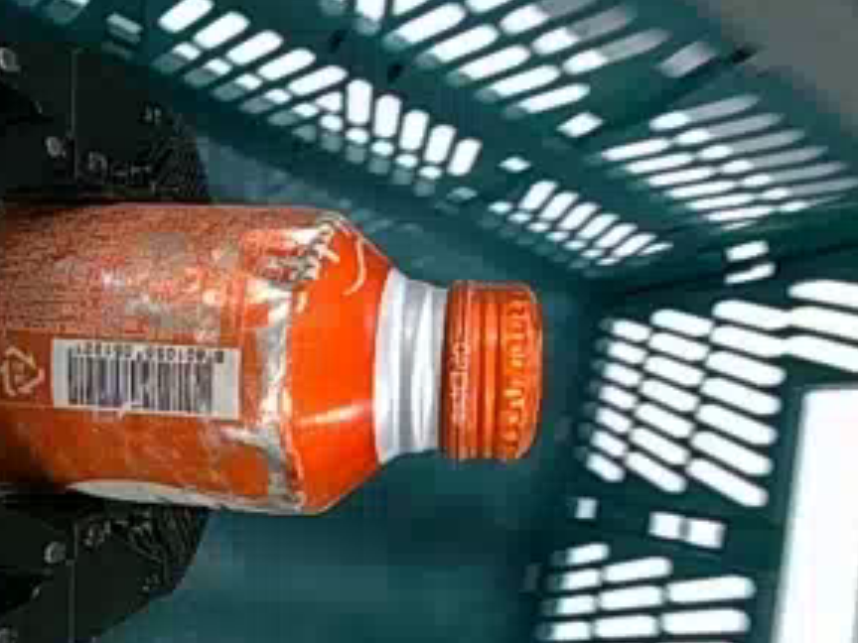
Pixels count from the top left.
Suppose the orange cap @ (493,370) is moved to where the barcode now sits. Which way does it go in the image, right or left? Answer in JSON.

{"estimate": "left"}

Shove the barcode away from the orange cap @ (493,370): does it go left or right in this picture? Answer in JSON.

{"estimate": "left"}

